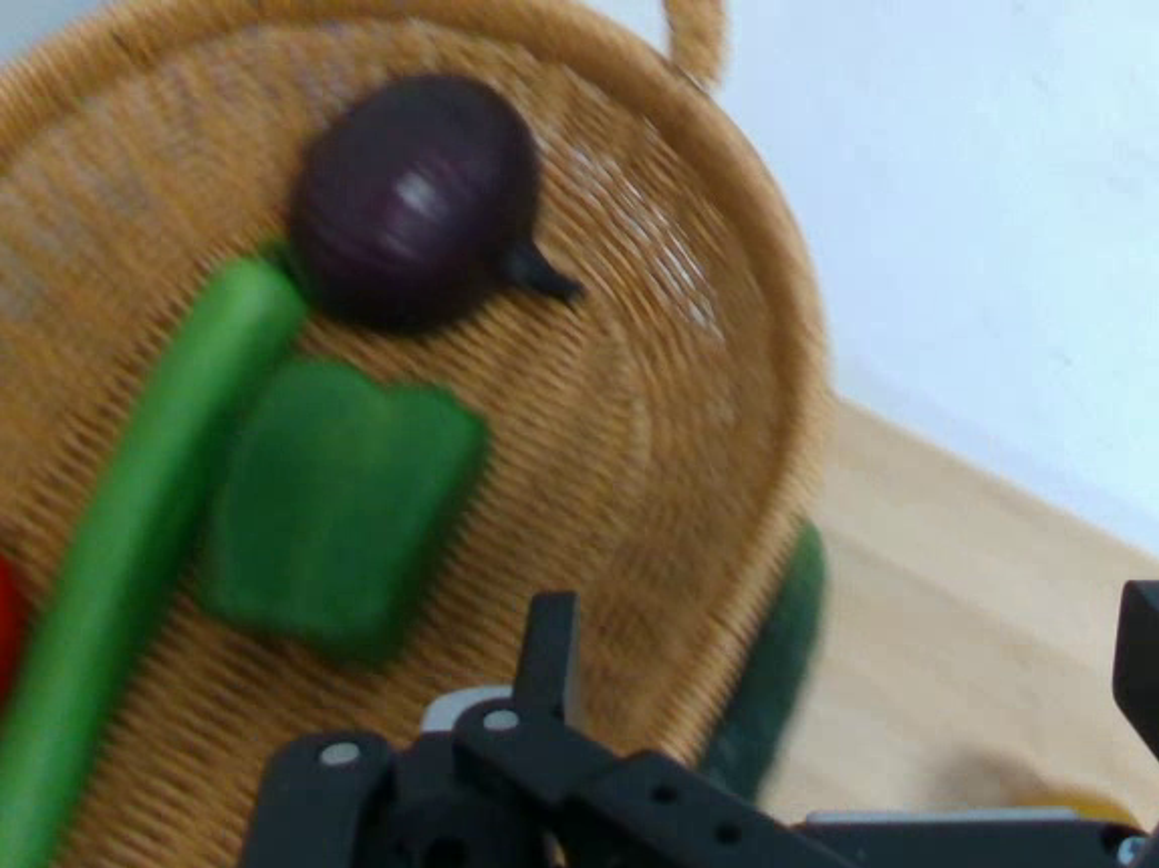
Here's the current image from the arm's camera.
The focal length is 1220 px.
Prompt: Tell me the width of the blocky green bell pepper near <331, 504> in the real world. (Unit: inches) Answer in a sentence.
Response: To fit around the blocky green bell pepper near <331, 504>, the fingers should spread 2.3in.

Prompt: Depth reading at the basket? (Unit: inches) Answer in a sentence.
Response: From where the picture was taken, the basket is about 15.4in away.

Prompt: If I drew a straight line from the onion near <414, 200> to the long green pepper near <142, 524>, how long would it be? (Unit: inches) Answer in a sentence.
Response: The distance of the onion from the long green pepper near <142, 524> is about 4.7in.

